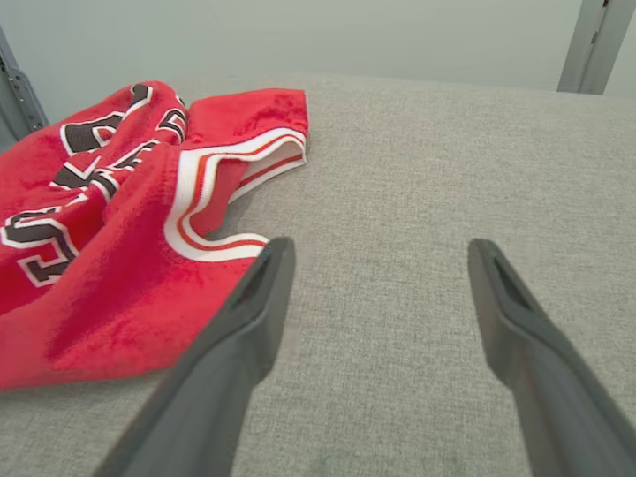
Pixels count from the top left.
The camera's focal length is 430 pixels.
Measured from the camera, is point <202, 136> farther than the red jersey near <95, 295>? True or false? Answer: true
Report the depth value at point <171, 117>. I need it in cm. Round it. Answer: That's 25cm.
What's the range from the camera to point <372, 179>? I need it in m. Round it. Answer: That's 0.27m.
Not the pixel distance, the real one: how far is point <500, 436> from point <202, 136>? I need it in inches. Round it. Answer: Estimated: 8in.
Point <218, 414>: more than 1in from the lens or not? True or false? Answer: true
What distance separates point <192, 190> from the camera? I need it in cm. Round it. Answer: 19cm or so.
